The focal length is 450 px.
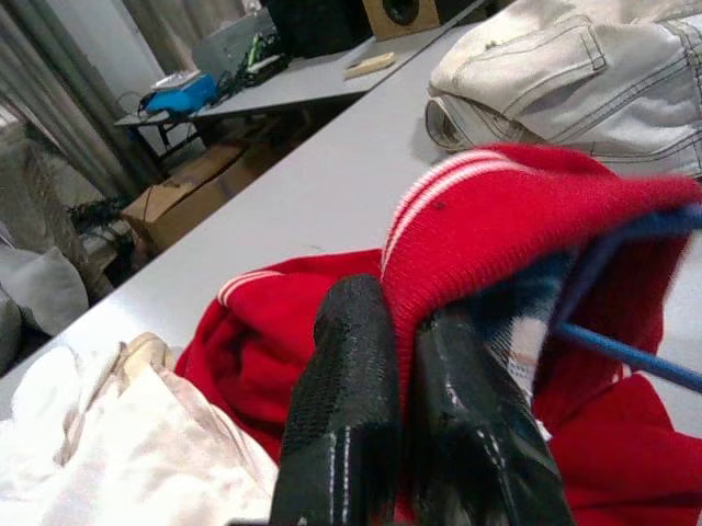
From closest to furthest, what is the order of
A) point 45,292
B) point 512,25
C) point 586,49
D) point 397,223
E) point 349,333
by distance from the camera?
point 349,333 → point 397,223 → point 586,49 → point 512,25 → point 45,292

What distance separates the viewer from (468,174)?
9.5 cm

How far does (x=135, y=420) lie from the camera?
210mm

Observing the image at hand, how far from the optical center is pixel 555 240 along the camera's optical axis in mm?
78

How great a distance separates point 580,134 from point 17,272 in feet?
4.311

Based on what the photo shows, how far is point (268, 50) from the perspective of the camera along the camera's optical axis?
55.58 inches

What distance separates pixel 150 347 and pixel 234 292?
0.179 metres

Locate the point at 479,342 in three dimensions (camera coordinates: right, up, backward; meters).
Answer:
(0.019, -0.012, -0.067)

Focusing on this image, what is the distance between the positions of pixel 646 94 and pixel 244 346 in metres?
0.345

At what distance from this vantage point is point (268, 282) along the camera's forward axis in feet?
0.855

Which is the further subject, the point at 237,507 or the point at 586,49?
the point at 586,49

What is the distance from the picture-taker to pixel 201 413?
0.216 meters

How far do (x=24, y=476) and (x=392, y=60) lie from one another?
951 mm

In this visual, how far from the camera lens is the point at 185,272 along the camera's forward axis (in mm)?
581

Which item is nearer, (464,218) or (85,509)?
(464,218)

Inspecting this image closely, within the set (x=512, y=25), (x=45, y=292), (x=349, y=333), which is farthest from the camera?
(x=45, y=292)

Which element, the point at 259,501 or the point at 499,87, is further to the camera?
the point at 499,87

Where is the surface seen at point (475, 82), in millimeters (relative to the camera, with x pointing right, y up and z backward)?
(121, 179, -438)

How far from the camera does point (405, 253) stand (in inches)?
3.32

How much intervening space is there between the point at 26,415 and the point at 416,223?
37.1 cm

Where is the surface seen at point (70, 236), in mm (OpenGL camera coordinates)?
(-744, 71, -1163)

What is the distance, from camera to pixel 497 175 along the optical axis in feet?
0.303

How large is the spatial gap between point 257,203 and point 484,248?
62.2cm
